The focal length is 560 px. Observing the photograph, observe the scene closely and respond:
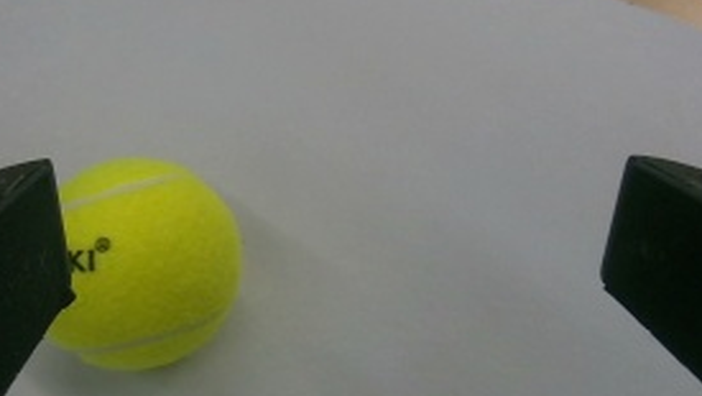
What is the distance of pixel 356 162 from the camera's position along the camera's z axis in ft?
0.84

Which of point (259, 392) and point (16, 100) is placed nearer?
point (259, 392)

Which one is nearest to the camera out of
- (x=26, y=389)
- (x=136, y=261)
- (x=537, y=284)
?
(x=136, y=261)

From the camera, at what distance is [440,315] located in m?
0.21

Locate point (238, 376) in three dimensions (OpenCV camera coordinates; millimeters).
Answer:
(-39, 61, 188)

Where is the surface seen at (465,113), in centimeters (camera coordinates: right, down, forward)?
(5.7, -4.3, 28.8)

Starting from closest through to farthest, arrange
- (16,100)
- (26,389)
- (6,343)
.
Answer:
1. (6,343)
2. (26,389)
3. (16,100)

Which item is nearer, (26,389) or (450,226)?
(26,389)

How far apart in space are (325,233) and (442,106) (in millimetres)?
103

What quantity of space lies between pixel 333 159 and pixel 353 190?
20 mm

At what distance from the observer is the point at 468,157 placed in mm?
269

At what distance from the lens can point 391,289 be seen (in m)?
0.22

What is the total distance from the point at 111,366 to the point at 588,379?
16.2cm

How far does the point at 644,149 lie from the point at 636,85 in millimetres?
52

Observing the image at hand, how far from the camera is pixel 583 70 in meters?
0.32

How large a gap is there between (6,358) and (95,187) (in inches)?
3.59

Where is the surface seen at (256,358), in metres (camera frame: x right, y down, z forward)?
(-0.033, 0.056, 0.193)

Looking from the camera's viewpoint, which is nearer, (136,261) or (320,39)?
(136,261)

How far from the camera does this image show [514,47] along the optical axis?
32.9cm

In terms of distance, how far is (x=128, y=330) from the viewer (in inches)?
5.75

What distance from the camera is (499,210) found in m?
0.25

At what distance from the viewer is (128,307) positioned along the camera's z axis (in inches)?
5.64

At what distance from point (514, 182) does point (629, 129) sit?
0.260 ft
